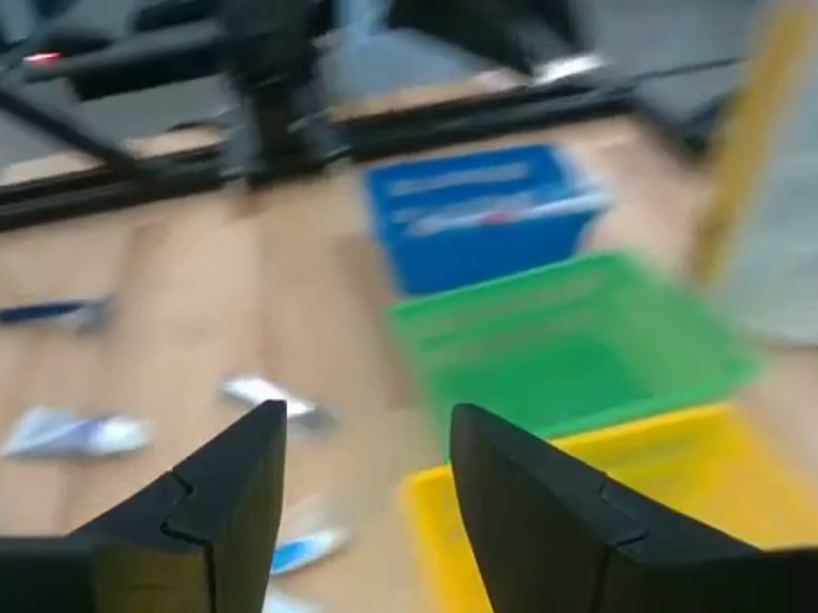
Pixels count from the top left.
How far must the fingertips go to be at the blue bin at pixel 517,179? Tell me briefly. I'd put it at 41.6 cm.
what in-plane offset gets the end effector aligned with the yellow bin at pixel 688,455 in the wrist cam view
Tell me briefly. Roughly 15.7 cm to the right and 9.4 cm down.
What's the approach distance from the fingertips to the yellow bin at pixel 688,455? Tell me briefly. Around 13.0 cm forward.
